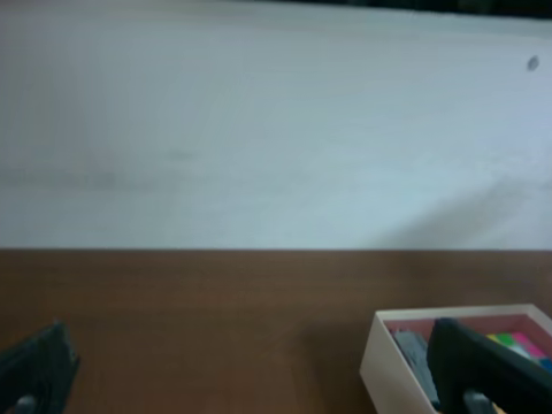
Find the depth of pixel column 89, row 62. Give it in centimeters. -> 47.4 cm.
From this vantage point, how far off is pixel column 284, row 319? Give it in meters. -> 0.502 m.
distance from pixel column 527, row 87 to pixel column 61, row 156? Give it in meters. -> 0.707 m.
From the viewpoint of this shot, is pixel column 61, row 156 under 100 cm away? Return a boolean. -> True
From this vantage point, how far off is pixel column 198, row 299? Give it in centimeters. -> 51.5 cm.
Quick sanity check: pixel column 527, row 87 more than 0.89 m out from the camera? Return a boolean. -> False
